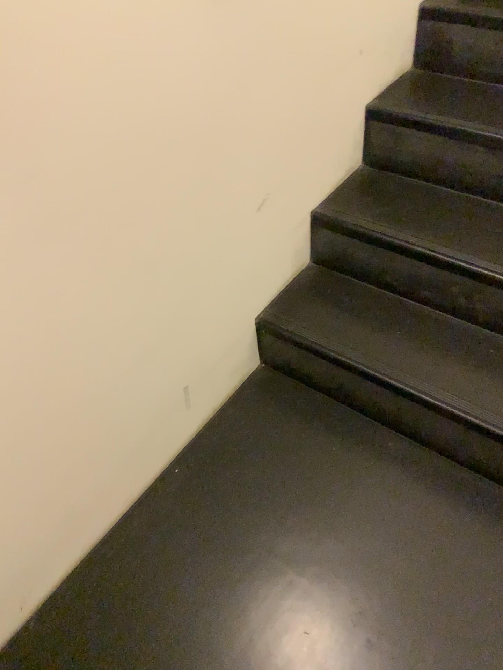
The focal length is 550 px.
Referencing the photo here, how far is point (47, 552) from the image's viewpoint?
1.11 m

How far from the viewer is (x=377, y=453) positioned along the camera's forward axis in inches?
52.7

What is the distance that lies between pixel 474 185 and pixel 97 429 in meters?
1.09

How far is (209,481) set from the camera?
52.2 inches

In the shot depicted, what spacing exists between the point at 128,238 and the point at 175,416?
0.51 metres

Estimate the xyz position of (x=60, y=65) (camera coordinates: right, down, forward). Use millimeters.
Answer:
(-247, -341, 720)

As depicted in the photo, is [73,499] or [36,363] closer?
[36,363]

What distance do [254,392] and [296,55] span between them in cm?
82

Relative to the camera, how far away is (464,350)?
1.30m

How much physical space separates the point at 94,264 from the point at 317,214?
732 mm

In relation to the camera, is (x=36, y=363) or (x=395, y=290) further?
(x=395, y=290)

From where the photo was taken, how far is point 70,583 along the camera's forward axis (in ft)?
3.87

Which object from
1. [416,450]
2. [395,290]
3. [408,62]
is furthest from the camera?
[408,62]

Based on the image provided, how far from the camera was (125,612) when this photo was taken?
3.73 feet

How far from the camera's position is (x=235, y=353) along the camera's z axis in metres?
1.45

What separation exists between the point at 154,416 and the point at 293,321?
431 mm

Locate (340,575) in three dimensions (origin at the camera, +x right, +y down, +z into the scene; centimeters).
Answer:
(19, 51, 114)

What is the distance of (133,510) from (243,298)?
1.85 feet

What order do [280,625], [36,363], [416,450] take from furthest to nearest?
1. [416,450]
2. [280,625]
3. [36,363]

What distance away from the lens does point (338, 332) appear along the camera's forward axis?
1.38 meters

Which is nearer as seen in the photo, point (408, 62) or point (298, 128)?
point (298, 128)

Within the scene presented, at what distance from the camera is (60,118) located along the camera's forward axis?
750 millimetres

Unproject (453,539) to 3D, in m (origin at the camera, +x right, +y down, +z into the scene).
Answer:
(0.43, 0.45, 1.18)
